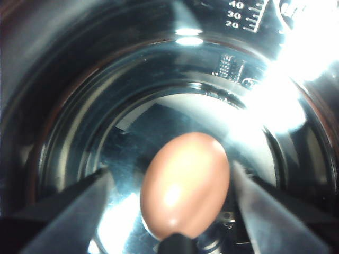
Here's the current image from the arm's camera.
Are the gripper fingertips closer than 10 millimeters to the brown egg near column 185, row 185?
No
